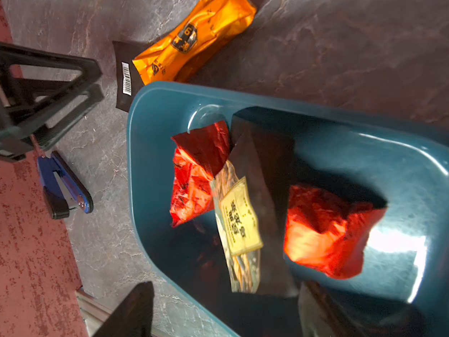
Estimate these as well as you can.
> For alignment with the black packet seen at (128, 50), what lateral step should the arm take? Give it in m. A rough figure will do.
0.12 left
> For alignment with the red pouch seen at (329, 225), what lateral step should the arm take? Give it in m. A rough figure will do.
0.07 right
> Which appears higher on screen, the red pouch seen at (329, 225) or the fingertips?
the red pouch seen at (329, 225)
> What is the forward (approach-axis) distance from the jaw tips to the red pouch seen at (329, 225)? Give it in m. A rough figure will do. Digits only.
0.06
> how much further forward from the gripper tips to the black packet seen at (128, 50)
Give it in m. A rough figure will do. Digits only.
0.25
